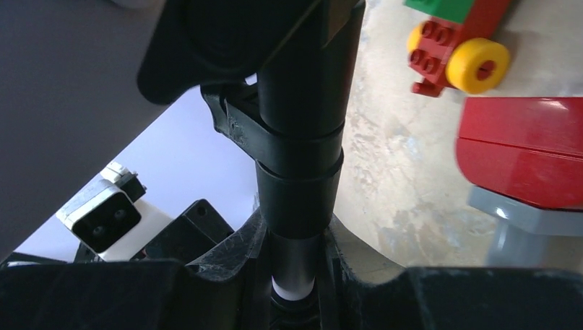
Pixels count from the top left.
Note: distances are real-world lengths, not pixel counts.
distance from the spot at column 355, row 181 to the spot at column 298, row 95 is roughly 25.4 centimeters
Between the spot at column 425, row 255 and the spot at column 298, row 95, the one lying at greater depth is the spot at column 425, row 255.
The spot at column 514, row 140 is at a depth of 11.7 centimeters.
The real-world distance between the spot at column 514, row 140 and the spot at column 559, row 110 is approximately 1.8 centimeters.
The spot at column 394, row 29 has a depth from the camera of 26.7 centimeters.
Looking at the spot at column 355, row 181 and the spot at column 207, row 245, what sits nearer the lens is the spot at column 207, row 245.
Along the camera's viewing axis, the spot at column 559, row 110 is 10.2 centimeters out.
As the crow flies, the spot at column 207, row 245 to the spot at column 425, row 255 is 16.7 centimeters.
